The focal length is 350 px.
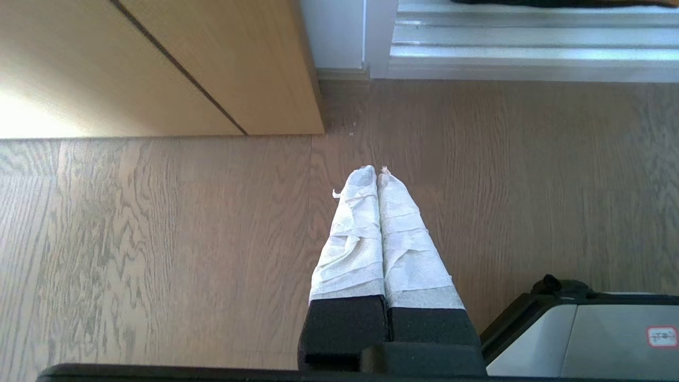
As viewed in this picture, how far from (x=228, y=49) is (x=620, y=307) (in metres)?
0.524

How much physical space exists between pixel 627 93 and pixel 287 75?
0.682 m

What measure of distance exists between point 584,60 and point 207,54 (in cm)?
65.0

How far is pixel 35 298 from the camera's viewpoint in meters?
0.635

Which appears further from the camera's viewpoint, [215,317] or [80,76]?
[215,317]

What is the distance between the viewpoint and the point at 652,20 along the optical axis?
2.031ft

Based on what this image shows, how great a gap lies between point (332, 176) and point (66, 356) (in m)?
0.589

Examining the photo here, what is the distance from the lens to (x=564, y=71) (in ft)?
2.151

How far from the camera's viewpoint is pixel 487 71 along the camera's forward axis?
66.3 cm

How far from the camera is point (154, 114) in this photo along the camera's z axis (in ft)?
1.830

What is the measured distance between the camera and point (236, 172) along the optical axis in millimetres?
670

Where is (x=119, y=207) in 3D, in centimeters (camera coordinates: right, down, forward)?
(-43.4, 2.4, 66.2)

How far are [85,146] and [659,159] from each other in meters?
1.125

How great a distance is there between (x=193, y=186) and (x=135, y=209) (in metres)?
0.121

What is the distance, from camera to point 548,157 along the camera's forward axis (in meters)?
0.663

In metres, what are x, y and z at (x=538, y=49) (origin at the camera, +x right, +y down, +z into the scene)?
(0.362, -0.270, 0.627)

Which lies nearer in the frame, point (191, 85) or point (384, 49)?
point (191, 85)

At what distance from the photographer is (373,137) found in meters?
0.678

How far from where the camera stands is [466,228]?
2.126 feet

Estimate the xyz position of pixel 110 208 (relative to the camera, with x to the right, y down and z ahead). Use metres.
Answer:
(-0.451, 0.026, 0.662)

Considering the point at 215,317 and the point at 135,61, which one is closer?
the point at 135,61
